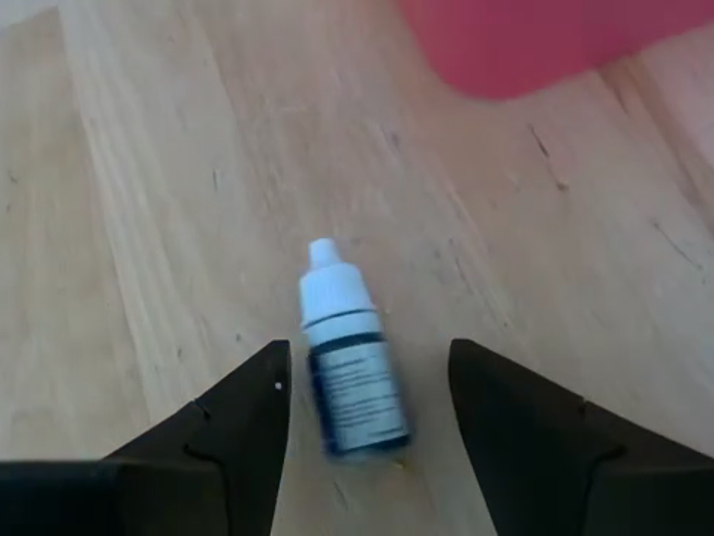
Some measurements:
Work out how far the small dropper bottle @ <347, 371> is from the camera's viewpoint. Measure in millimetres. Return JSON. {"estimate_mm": 90}
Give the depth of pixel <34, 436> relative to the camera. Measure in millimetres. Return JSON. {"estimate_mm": 95}
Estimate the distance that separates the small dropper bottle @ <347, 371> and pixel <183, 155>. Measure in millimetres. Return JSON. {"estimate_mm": 59}
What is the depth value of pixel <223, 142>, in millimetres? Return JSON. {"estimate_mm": 105}
